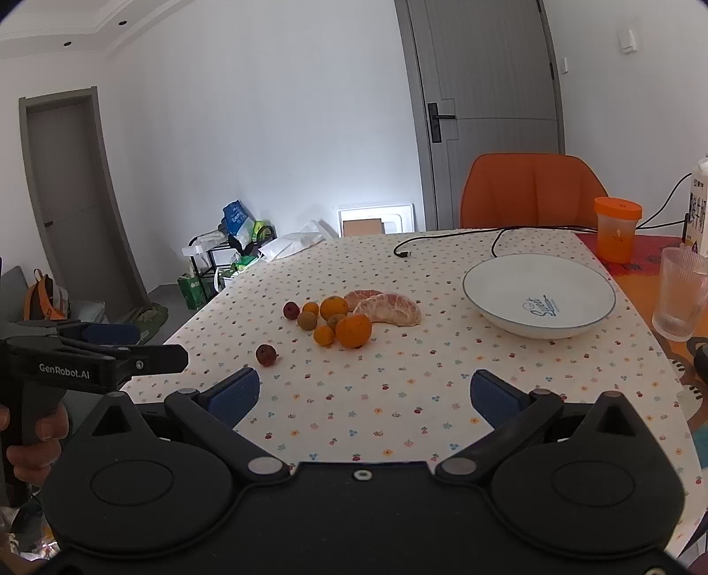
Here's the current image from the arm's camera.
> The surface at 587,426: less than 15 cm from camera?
yes
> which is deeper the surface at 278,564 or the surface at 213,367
surface at 213,367
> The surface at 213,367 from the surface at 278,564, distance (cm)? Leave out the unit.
40.7
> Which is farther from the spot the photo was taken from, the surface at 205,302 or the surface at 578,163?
surface at 205,302
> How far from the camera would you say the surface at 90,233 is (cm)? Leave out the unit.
198.1
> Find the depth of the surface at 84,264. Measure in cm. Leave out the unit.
193.7
